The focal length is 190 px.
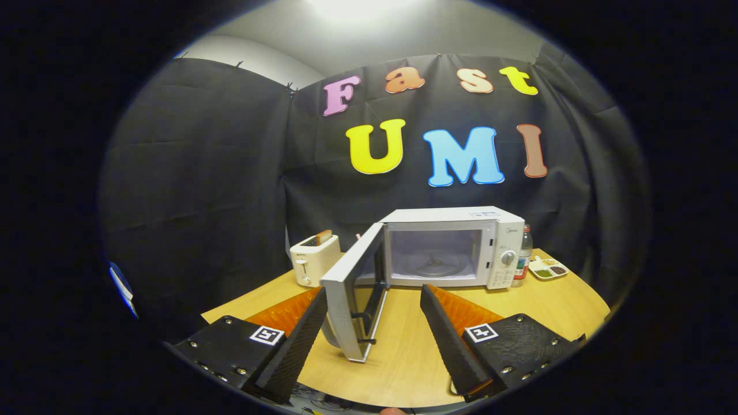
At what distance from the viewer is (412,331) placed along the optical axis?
0.340 metres

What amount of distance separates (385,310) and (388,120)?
92.5 cm

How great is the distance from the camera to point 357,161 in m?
0.917

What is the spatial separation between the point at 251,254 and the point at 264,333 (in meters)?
0.968

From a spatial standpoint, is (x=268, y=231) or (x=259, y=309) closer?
(x=259, y=309)

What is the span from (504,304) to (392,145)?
85.5 centimetres

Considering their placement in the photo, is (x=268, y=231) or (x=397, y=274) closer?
(x=397, y=274)

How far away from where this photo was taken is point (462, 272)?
500 mm

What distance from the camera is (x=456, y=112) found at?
27.73 inches

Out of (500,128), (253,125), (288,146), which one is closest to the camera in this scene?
(500,128)

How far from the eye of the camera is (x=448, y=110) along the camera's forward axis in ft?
2.354

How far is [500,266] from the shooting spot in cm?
39.7

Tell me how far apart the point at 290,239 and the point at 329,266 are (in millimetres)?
562

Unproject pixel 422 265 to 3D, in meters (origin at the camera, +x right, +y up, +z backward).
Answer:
(0.159, -0.191, -0.589)

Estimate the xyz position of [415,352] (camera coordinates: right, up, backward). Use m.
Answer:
(0.083, -0.314, -0.271)

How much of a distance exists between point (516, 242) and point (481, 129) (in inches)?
24.35

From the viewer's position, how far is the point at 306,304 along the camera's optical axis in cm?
11.0

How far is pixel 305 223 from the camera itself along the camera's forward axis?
102.1 cm

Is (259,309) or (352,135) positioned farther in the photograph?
(352,135)

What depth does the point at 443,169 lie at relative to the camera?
77.9 cm

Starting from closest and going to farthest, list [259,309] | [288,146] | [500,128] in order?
[259,309]
[500,128]
[288,146]

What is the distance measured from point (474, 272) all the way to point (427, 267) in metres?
0.153

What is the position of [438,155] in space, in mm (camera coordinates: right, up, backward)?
(289, 307, -776)
